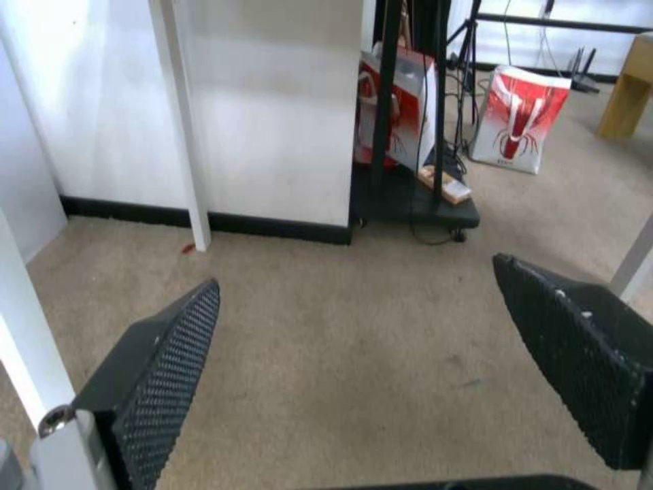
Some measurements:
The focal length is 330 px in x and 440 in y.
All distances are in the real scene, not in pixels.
Operator: Point (346, 283) is how far from point (609, 407)?
Robot: 0.850 meters
Operator: what is distance between point (215, 161) and point (396, 101)
Robot: 0.565 meters
Operator: Checking: how far is point (273, 253) from point (336, 331)?
Robot: 0.295 meters
